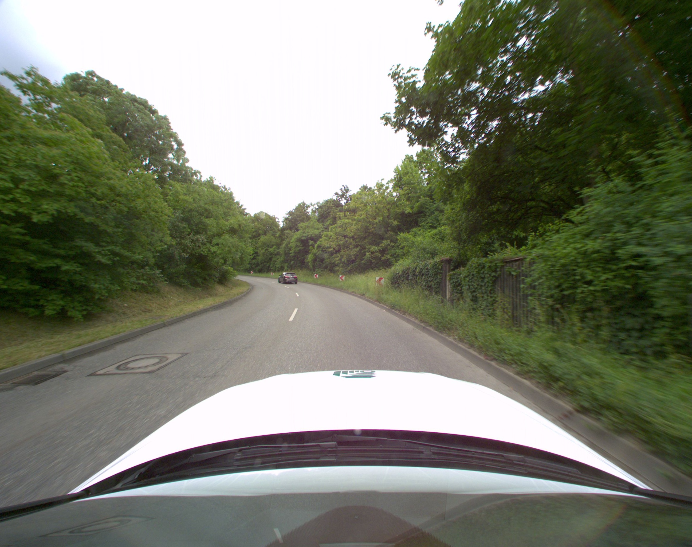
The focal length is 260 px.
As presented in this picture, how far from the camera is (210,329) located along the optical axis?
7.29 meters

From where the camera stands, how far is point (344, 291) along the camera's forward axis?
20.1 meters

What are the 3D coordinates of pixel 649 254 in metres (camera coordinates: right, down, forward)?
(3.17, -0.19, 2.75)

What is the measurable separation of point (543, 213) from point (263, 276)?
5190 centimetres

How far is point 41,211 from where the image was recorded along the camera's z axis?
5116 mm

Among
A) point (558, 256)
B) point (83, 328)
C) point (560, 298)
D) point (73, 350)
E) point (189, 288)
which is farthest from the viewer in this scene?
point (189, 288)

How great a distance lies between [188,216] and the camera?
44.5 feet

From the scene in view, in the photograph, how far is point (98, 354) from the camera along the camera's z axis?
5110 mm

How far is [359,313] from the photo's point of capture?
9.79 meters

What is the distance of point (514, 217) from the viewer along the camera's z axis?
9.03 m

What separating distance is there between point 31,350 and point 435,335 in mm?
7989

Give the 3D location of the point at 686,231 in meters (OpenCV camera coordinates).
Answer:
(3.51, -0.42, 2.71)

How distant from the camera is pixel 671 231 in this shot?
2.65m

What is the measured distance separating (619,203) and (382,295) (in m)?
9.25

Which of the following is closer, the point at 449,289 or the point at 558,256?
the point at 558,256

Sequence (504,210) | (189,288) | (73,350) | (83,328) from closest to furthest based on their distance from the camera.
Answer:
(73,350)
(83,328)
(504,210)
(189,288)

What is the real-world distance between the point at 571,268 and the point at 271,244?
58913 millimetres

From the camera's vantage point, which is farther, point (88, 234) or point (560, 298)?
point (88, 234)

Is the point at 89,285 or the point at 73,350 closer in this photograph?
the point at 73,350

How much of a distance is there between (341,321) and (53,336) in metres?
6.93

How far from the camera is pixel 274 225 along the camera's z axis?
6919cm

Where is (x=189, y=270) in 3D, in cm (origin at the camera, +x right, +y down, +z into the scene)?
(-878, -5, 1410)

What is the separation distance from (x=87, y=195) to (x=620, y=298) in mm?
10056
